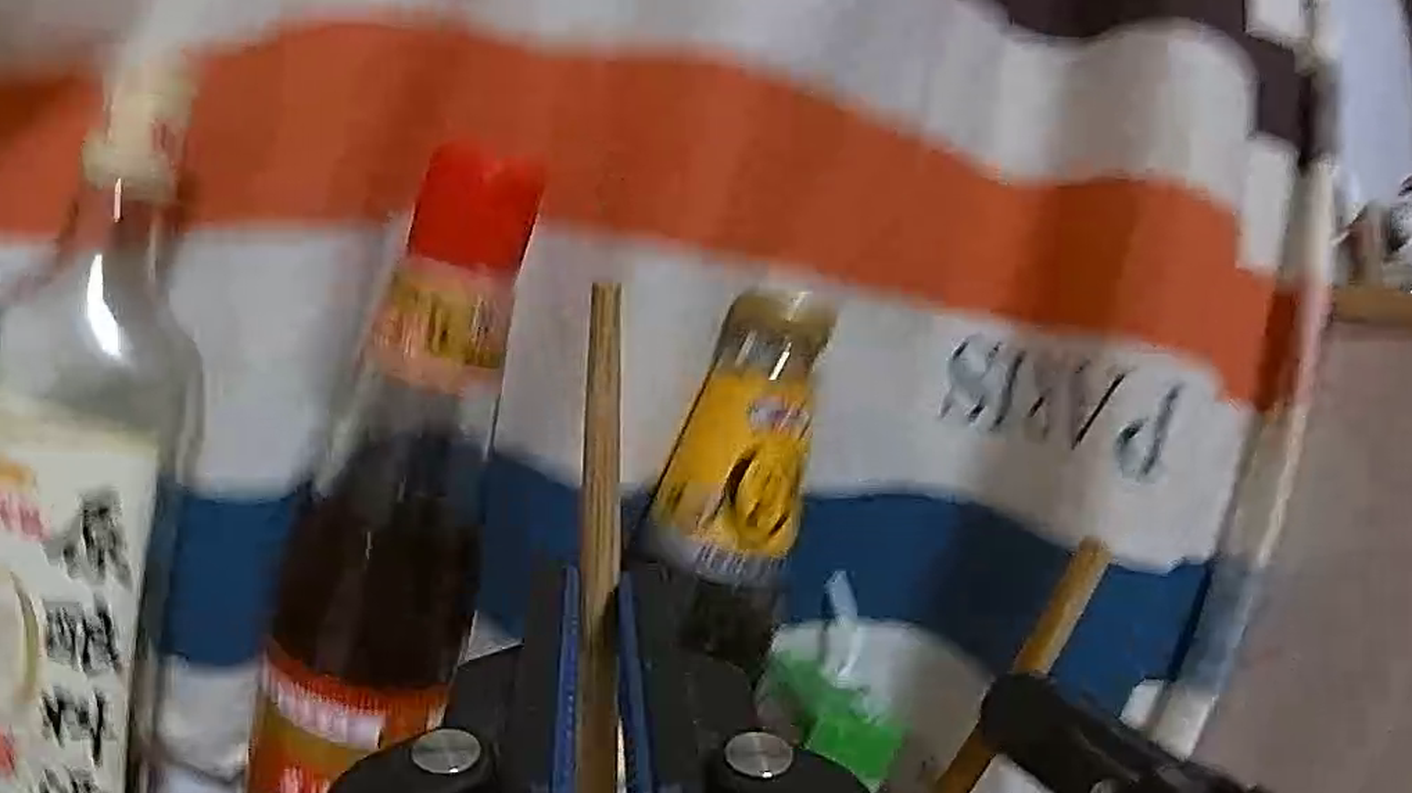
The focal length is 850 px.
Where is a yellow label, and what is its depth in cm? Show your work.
Pixel: (726, 501)
Edge pixels: (715, 578), (746, 374)
Size in the image = sqrt((746 - 715)^2 + (578 - 374)^2) = 206 px
Real size ≈ 6.4 cm
Distance = focal length * real size / size in the image = 850 * 6.4 / 206 = 26.4 cm
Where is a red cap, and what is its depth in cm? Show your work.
Pixel: (479, 200)
Edge pixels: (420, 192), (533, 225)
Size in the image = sqrt((533 - 420)^2 + (225 - 192)^2) = 118 px
Real size ≈ 3.3 cm
Distance = focal length * real size / size in the image = 850 * 3.3 / 118 = 23.8 cm
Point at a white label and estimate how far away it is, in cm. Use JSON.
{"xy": [54, 494], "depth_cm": 18.8}
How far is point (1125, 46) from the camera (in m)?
0.280
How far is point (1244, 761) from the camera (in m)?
0.287
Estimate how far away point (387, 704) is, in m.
0.230
